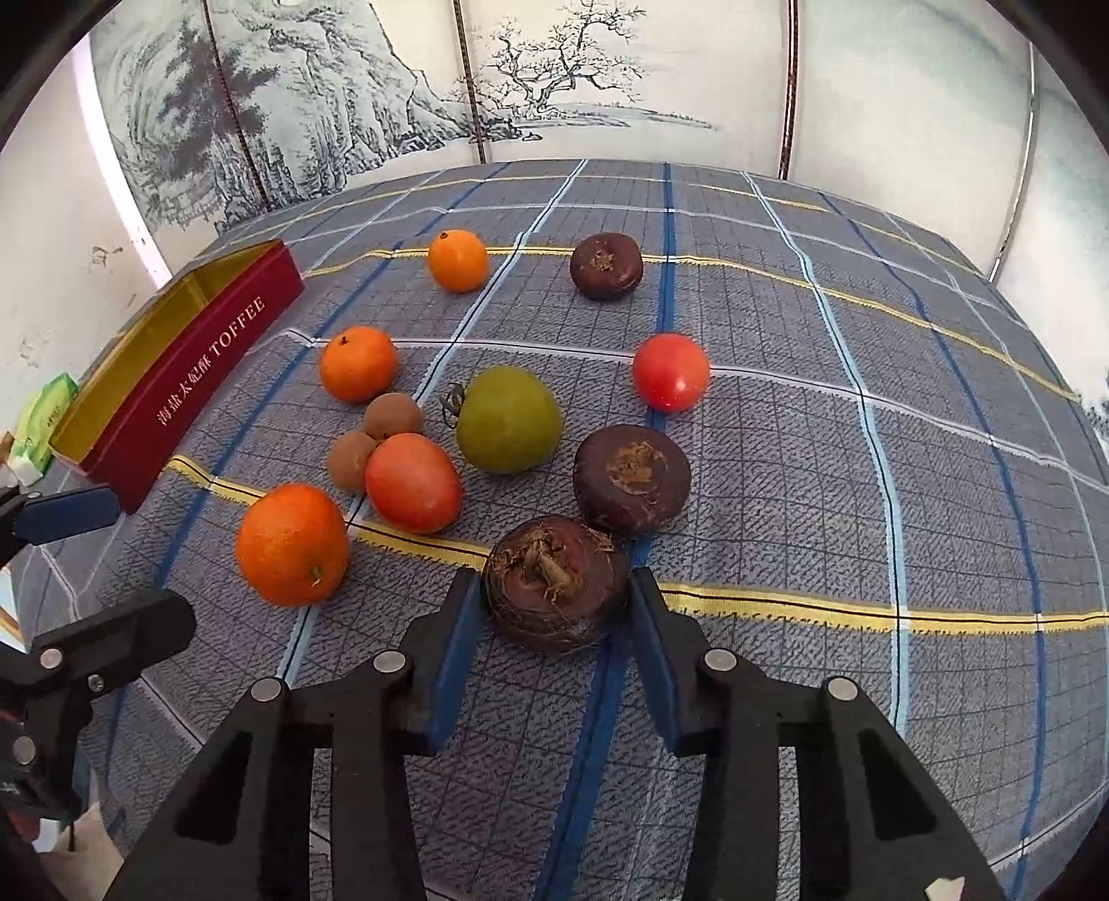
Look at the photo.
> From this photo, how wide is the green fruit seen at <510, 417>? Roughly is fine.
around 35 mm
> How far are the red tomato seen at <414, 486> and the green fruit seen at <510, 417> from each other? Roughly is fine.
around 37 mm
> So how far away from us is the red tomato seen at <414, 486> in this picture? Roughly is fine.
around 127 mm
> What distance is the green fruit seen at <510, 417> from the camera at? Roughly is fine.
around 135 mm
